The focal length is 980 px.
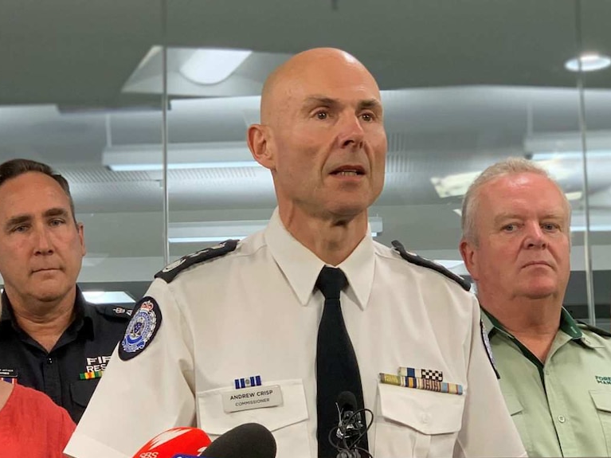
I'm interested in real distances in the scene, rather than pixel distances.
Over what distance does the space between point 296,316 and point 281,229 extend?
161 mm

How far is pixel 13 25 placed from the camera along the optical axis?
3.98 meters

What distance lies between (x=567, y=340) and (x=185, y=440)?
1401 mm

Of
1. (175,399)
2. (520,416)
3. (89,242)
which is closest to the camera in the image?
(175,399)

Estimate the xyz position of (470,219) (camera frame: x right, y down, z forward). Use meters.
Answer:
(0.39, -0.02, 2.29)

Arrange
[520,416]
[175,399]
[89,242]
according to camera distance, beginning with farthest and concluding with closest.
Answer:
[89,242] → [520,416] → [175,399]

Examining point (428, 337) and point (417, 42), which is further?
point (417, 42)

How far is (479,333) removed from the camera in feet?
5.49

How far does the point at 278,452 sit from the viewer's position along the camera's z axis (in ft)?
4.88

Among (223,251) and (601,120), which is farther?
(601,120)

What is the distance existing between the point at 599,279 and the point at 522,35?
1054 millimetres

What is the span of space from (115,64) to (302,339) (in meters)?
2.63

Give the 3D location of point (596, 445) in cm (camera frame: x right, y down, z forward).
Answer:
(60, 45, 201)

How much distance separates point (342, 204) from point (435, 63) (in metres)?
2.58

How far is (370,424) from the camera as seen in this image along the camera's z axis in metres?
1.46

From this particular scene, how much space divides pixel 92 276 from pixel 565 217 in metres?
2.06

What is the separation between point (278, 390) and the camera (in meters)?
1.51

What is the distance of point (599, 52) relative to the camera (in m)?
4.01

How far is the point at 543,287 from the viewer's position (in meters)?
2.13

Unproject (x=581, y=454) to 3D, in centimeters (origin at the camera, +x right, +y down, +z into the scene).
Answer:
(56, 46, 198)

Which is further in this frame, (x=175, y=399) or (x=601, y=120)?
(x=601, y=120)

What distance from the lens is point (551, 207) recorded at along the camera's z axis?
219cm

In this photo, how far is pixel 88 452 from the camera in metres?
1.46
